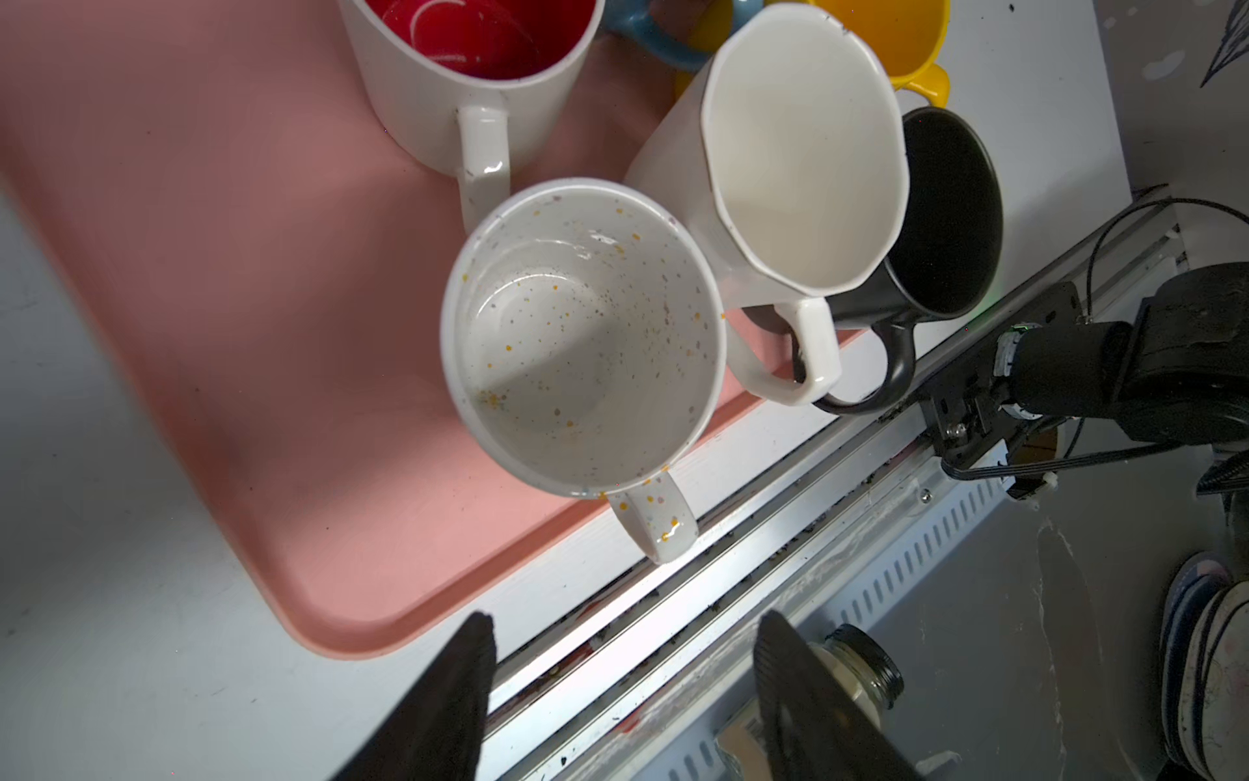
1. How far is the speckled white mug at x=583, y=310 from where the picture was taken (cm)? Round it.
Estimated at 22 cm.
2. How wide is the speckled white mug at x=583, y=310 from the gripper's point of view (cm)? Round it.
Probably around 9 cm.
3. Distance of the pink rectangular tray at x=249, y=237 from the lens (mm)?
176 mm or so.
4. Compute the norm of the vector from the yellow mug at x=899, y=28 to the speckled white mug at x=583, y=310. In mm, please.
About 180 mm apart.
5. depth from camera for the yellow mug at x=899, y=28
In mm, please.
Roughly 188 mm from the viewpoint.
